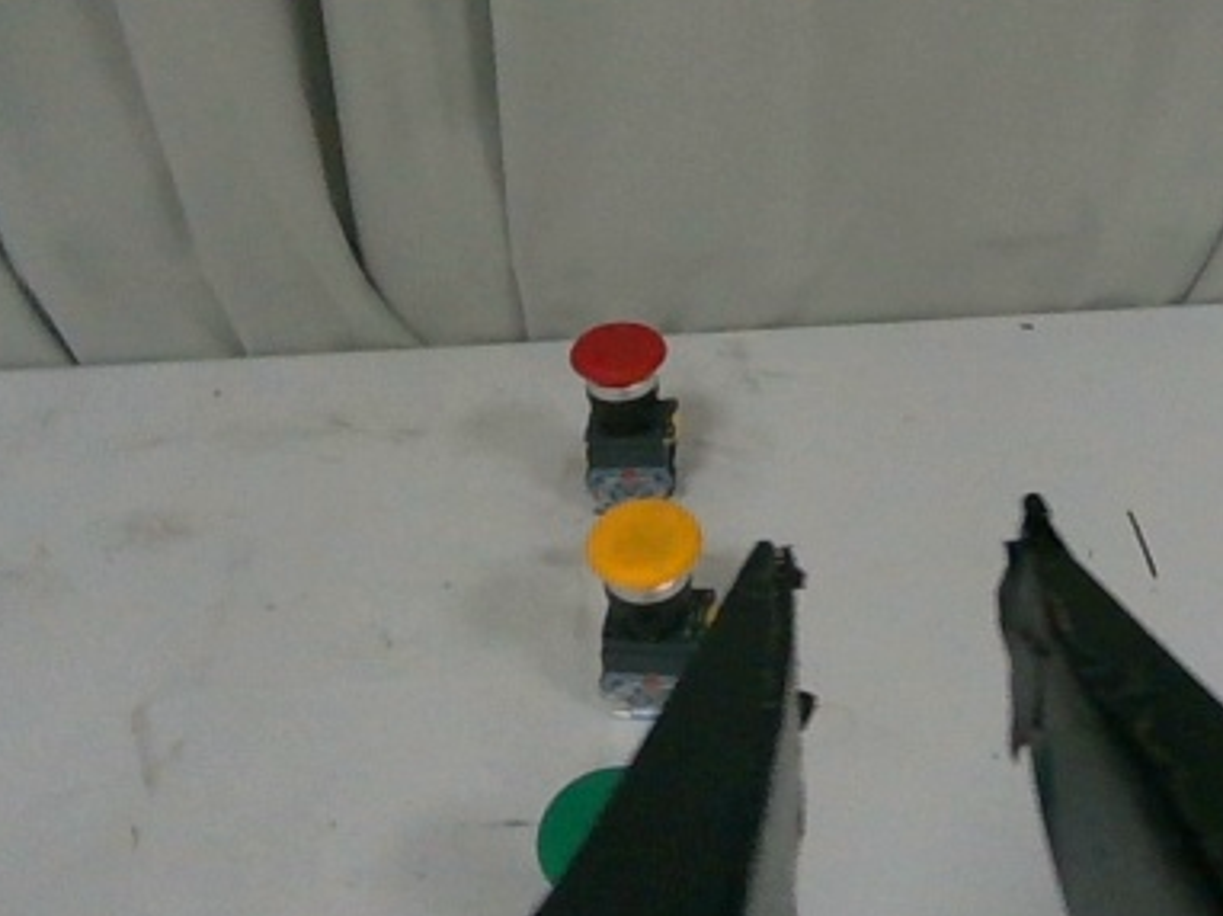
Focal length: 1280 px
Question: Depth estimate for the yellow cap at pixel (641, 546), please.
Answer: 41.0 centimeters

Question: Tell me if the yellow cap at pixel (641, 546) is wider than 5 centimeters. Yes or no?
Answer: No

